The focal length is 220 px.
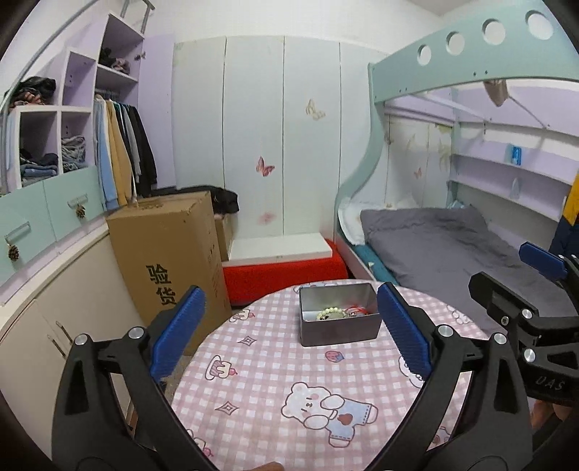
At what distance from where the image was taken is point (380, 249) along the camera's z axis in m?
1.142

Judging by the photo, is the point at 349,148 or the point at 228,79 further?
the point at 349,148

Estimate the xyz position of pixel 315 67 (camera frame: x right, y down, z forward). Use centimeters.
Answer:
(16.1, -104.0, 123.4)

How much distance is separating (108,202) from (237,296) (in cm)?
91.9

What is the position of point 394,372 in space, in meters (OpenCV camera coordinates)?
(0.165, 0.239, 0.271)

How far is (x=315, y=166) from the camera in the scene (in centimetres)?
147.2

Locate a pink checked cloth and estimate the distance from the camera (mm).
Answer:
[274,369], 300 mm

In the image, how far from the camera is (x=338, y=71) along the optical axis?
4.128ft

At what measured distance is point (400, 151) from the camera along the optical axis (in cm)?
149.8

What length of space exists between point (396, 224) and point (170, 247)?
124.9 centimetres

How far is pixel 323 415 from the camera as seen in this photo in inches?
8.60

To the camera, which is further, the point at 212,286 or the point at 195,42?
the point at 195,42

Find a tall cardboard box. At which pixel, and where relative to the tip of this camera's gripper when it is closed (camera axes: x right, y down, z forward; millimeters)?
(170,254), offset (-480, 88, 664)

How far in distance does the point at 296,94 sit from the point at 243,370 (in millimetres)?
1465

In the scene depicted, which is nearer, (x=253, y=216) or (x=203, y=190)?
(x=203, y=190)

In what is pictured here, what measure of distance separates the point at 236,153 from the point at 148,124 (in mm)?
643

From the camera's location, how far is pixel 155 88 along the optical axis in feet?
3.479

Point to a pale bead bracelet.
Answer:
(329, 312)

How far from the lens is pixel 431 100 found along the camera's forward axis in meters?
1.003

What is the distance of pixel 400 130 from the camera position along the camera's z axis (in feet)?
4.727
